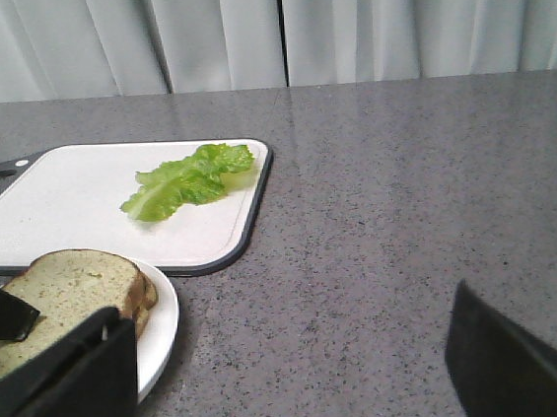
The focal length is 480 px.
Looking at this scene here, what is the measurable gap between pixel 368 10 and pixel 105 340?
26.74 inches

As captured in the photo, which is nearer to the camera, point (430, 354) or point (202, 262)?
point (430, 354)

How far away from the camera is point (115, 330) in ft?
0.345

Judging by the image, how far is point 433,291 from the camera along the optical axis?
375 millimetres

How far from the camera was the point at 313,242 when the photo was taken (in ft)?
1.442

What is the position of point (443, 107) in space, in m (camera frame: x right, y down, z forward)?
(0.215, -0.131, 0.635)

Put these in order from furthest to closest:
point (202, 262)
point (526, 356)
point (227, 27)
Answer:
point (227, 27), point (202, 262), point (526, 356)

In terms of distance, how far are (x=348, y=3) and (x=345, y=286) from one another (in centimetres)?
45.3

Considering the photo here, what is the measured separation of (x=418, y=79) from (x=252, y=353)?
52.6 cm

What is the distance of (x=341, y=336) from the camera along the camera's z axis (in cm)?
34.9

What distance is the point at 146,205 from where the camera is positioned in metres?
0.476

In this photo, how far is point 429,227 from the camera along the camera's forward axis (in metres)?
0.438

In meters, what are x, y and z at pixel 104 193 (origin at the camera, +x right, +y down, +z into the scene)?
(-0.194, -0.016, 0.541)

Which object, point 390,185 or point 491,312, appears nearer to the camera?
point 491,312

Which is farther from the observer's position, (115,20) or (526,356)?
(115,20)

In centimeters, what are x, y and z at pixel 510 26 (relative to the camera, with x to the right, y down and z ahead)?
(31.7, -25.0, 66.9)

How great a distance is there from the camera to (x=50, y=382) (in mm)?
82

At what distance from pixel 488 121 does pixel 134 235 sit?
1.408ft

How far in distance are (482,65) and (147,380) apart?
2.062 ft

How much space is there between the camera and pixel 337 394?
12.30 inches

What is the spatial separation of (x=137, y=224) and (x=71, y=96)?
439mm

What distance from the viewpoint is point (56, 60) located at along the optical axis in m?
0.779

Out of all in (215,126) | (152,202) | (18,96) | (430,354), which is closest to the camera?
(430,354)
